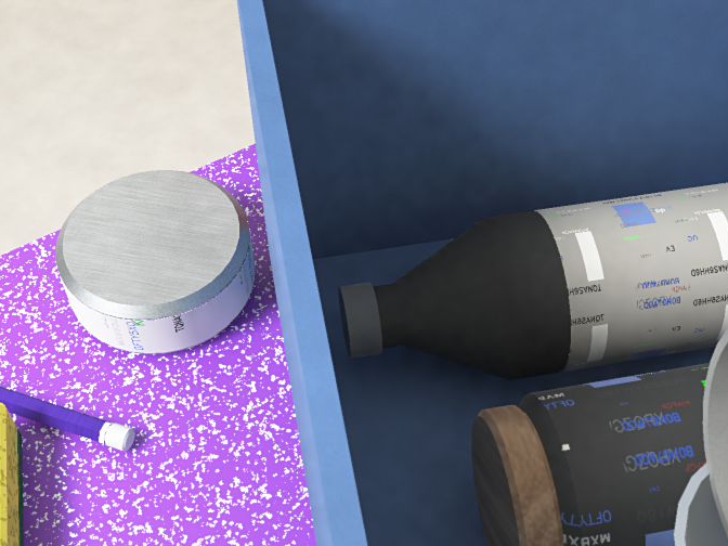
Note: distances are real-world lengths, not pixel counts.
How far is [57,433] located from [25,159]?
136.6cm

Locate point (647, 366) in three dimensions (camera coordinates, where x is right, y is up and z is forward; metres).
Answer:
(0.125, -0.041, 0.457)

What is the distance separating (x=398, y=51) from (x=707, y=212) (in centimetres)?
14.1

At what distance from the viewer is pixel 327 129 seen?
1.407ft

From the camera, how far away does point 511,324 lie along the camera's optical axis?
0.405m

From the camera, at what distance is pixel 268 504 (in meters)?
0.423

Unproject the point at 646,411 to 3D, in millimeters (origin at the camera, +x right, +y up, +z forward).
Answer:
(97, -48, 357)

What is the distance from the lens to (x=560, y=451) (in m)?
0.347

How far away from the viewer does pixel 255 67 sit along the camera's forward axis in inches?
12.95

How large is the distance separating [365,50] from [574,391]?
15.0cm

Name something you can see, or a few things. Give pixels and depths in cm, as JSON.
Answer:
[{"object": "can", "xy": [156, 261], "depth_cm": 45.4}, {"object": "bottle", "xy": [620, 277], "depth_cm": 40.7}, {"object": "pencil", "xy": [43, 412], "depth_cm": 43.9}]

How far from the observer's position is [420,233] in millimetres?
494

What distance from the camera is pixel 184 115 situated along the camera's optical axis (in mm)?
1778

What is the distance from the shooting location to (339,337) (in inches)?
18.41
